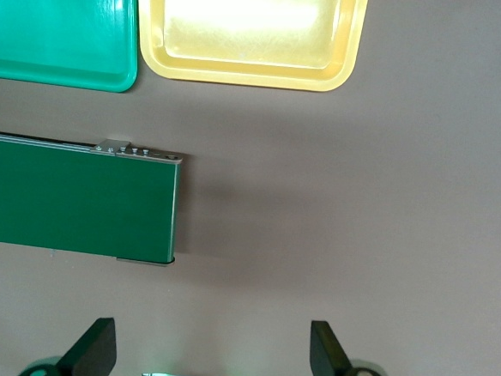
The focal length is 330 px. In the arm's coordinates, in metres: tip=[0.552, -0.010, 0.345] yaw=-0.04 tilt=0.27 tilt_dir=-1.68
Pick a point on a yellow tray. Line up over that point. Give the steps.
Yellow tray: at (273, 43)
Going straight down, the gripper lands at: (232, 158)
Error right in the picture ≈ 0.055 m
Error up in the picture ≈ 0.152 m
Picture right, in the arm's axes = (cos(yaw), sin(yaw)) = (cos(-0.04), sin(-0.04)) = (0.999, -0.040)
Picture up, in the arm's axes = (-sin(yaw), cos(yaw)) = (0.040, 0.999)
Move = error right × picture right + error up × picture up = 0.055 × (0.999, -0.040) + 0.152 × (0.040, 0.999) = (0.061, 0.150) m
New position = tip + move = (0.552, -0.010) + (0.061, 0.150) = (0.613, 0.140) m
Length of the move = √(0.061² + 0.150²) = 0.162 m
Lined up to begin with (within 0.02 m)? 0.162 ≥ 0.02, so no
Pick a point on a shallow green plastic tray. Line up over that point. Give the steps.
Shallow green plastic tray: at (76, 43)
Going straight down, the gripper lands at: (232, 158)
Error right in the picture ≈ -0.200 m
Error up in the picture ≈ 0.156 m
Picture right, in the arm's axes = (cos(yaw), sin(yaw)) = (cos(-0.04), sin(-0.04)) = (0.999, -0.040)
Picture up, in the arm's axes = (-sin(yaw), cos(yaw)) = (0.040, 0.999)
Move = error right × picture right + error up × picture up = -0.200 × (0.999, -0.040) + 0.156 × (0.040, 0.999) = (-0.194, 0.164) m
New position = tip + move = (0.552, -0.010) + (-0.194, 0.164) = (0.358, 0.154) m
Length of the move = √((-0.194)² + 0.164²) = 0.254 m
Lined up to begin with (within 0.02 m)? 0.254 ≥ 0.02, so no
